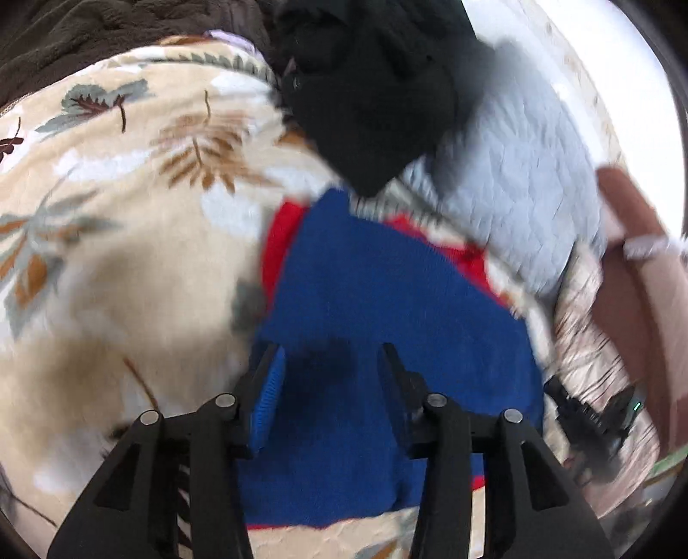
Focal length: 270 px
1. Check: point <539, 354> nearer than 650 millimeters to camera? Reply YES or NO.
YES
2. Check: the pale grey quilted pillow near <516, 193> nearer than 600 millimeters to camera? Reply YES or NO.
YES
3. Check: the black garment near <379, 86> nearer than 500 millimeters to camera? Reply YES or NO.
YES
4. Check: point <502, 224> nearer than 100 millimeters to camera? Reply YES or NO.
NO
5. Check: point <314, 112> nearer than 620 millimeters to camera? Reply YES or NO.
YES
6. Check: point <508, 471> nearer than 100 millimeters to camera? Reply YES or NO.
YES
